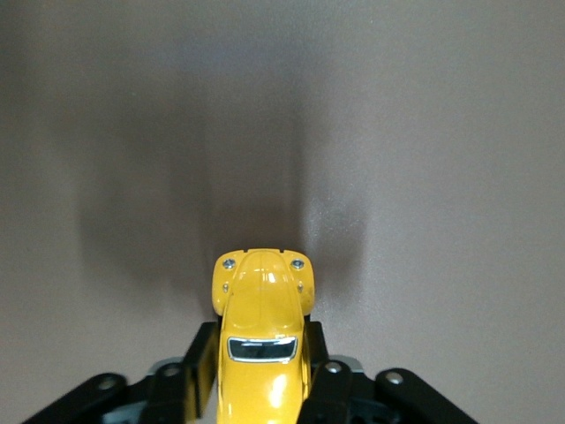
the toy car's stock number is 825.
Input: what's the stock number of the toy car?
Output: it's 825.
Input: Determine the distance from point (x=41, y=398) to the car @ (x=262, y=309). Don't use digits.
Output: thirteen centimetres
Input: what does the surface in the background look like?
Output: it's a plain, smooth grey surface with some soft shadows on it.
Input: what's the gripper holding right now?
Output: it's holding a small toy car between its fingers.
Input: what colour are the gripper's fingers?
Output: the gripper's fingers are black.
